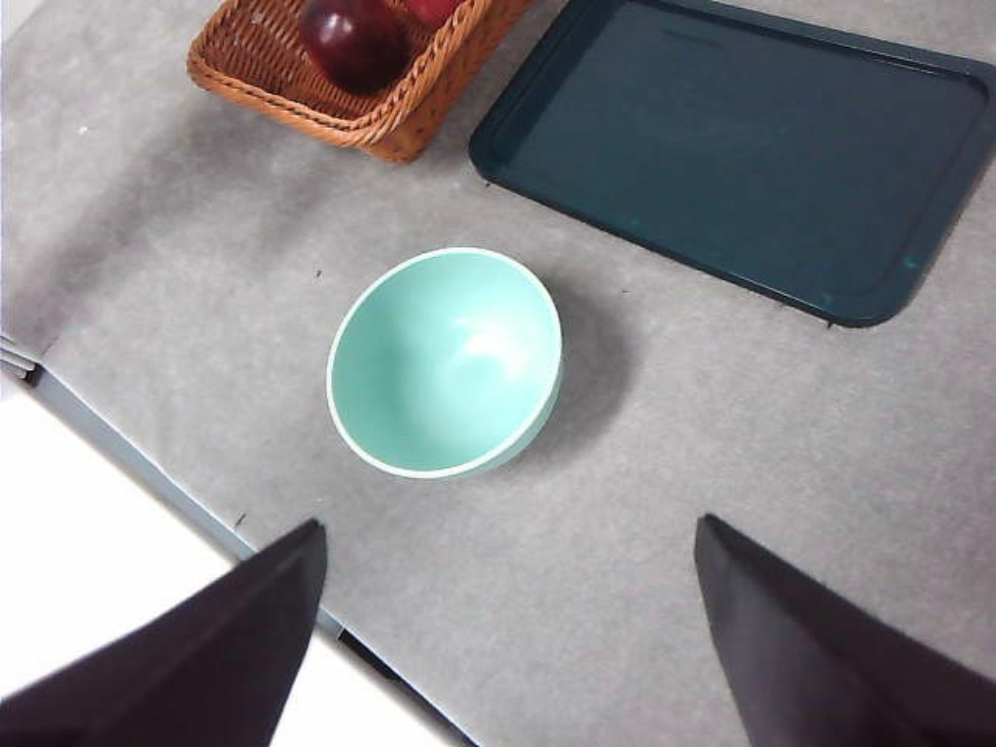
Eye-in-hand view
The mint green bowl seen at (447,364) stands 5.7 cm high.
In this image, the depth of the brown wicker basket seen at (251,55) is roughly 50.2 cm.
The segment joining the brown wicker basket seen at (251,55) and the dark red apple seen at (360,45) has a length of 9.9 cm.
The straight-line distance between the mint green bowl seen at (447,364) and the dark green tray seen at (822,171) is 22.4 cm.
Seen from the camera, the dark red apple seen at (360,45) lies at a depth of 45.8 cm.
